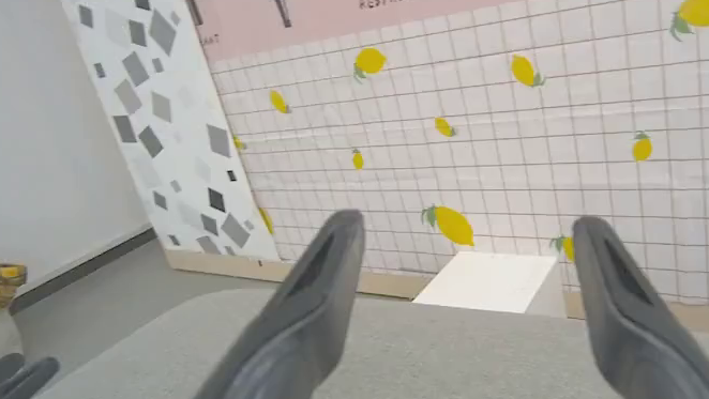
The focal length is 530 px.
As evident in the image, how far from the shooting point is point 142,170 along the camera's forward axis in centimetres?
169.8

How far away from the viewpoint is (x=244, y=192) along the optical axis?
1.448 m

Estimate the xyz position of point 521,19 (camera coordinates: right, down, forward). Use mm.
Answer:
(271, -293, 818)

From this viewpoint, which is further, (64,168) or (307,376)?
(64,168)

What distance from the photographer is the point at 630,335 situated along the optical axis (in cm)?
7.4

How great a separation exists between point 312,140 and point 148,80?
21.41 inches

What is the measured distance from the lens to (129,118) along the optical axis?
162.1 centimetres

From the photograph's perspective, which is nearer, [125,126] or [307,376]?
[307,376]

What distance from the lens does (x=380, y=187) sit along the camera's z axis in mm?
1159

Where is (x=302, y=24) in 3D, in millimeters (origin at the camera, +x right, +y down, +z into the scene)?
(-99, -358, 1100)

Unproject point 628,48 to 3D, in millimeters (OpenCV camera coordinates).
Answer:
(413, -228, 734)

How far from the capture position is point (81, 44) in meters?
1.604

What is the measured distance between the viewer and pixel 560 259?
36.89 inches

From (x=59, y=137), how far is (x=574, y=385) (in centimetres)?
199.8

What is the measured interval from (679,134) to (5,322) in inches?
65.37

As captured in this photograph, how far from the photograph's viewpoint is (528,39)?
824 mm

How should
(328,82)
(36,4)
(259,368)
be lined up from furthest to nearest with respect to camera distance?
1. (36,4)
2. (328,82)
3. (259,368)

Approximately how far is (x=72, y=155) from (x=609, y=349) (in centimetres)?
217.5

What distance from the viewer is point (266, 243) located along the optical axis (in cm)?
149.8

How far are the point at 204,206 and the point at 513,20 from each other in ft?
3.484

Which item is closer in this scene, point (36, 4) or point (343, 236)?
point (343, 236)

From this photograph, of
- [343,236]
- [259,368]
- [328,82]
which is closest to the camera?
[259,368]

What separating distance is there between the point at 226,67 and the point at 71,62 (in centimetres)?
96.6
